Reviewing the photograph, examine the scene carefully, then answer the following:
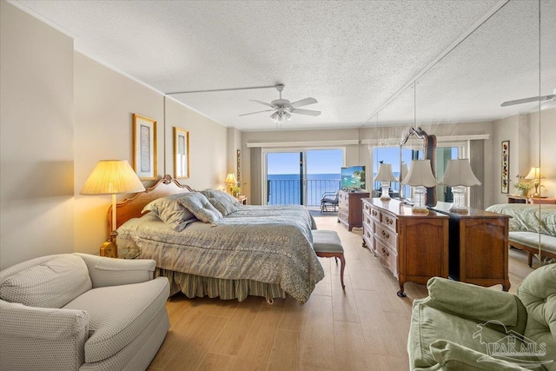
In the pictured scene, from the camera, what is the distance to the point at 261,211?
361 centimetres

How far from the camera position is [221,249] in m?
2.42

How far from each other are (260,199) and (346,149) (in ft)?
9.00

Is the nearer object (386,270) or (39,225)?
(39,225)

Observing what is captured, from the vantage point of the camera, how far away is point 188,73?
3031 mm

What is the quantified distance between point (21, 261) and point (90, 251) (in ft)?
2.47

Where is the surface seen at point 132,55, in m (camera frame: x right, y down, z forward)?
(-1.53, -1.37, 2.56)

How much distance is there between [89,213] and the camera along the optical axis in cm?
257

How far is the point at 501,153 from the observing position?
2129 mm

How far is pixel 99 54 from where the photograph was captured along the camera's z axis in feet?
8.32

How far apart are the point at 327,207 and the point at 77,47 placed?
6.61m

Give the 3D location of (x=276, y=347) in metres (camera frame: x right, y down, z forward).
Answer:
(-0.01, 1.22, 1.84)

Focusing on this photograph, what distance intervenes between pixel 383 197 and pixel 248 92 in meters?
2.73

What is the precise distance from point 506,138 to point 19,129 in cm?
390

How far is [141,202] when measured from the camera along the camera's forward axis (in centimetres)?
310

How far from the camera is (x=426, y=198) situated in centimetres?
299

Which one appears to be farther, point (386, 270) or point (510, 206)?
point (386, 270)

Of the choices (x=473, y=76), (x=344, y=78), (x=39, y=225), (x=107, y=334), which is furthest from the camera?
(x=344, y=78)

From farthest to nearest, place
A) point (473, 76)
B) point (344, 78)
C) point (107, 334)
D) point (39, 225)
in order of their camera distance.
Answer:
point (344, 78), point (473, 76), point (39, 225), point (107, 334)

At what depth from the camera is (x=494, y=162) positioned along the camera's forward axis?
220 cm

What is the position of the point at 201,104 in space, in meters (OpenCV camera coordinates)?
(-1.36, -1.44, 4.36)

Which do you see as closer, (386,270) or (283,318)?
(283,318)

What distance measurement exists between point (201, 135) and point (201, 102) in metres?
0.89
